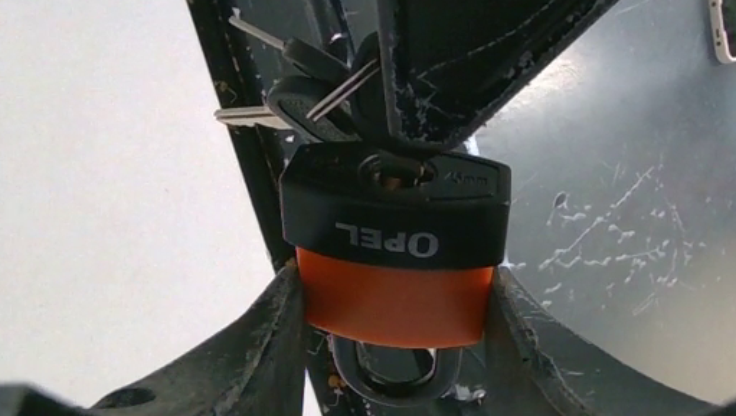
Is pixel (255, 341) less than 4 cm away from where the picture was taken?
No.
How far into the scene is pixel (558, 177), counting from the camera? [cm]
Roughly 43.5 cm.
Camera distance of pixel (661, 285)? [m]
Approximately 0.495 m.
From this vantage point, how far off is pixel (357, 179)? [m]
I'd say 0.122 m.
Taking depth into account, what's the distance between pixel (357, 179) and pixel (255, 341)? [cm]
Looks like 3.9 cm.
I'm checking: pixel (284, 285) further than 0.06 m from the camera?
Yes.
